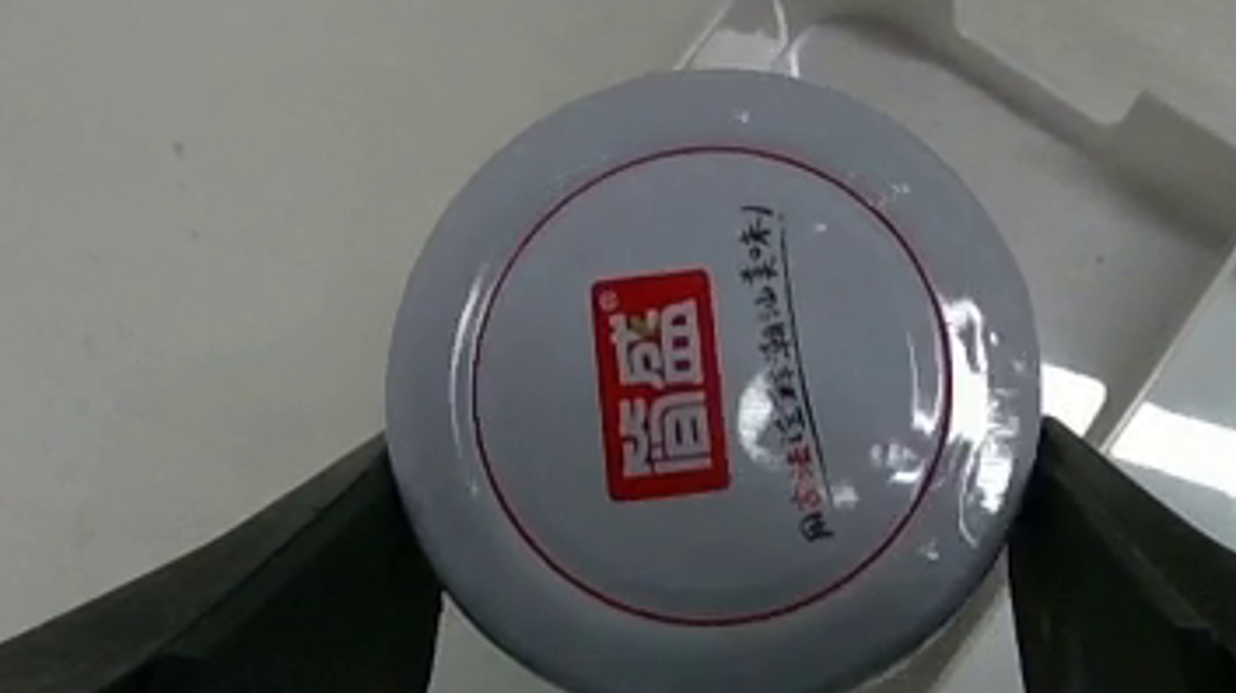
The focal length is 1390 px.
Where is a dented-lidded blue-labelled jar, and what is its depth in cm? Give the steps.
Position in the image: (719, 376)
Endpoints: (390, 395), (1038, 395)
Apparent span = 1038 - 390 = 648 px
Actual span ≈ 5.9 cm
Distance from the camera = focal length * actual span / apparent span = 1390 * 5.9 / 648 = 12.7 cm
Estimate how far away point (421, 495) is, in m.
0.124
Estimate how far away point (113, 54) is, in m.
0.247
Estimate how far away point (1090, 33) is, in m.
0.232
